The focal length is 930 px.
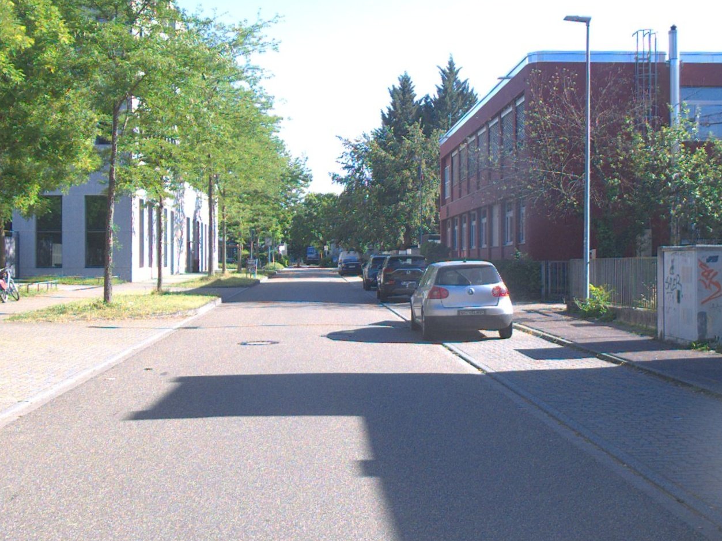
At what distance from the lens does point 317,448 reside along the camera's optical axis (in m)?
7.56

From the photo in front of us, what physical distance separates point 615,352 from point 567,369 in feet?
6.07

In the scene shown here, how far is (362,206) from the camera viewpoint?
7258 cm

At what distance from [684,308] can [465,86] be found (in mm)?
64072

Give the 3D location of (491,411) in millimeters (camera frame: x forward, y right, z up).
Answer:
(9555, 1334, -1374)

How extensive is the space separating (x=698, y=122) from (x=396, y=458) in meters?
31.7

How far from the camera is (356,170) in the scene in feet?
248

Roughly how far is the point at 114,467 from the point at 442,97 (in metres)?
72.8

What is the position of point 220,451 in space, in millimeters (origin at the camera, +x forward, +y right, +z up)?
(7403, -1112, -1374)

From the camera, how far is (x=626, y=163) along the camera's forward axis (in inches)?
1387

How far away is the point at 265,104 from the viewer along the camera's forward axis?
48.5 meters

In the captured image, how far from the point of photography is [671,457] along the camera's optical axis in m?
7.43

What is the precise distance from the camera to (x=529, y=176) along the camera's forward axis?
32.1 metres

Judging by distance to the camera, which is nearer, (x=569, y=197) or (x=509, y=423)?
(x=509, y=423)

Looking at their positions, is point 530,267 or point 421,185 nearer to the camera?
point 530,267

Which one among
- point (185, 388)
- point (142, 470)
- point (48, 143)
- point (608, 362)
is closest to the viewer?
point (142, 470)

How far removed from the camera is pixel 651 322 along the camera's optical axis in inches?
743

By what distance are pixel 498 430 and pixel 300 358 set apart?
6.13 meters

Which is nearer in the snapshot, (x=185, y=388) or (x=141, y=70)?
(x=185, y=388)

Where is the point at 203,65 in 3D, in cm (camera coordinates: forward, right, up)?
(2235, -380, 473)

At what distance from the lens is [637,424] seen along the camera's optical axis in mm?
8879

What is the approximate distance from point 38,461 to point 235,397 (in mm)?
3306

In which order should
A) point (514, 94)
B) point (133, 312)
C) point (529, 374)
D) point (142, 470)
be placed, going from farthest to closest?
point (514, 94)
point (133, 312)
point (529, 374)
point (142, 470)
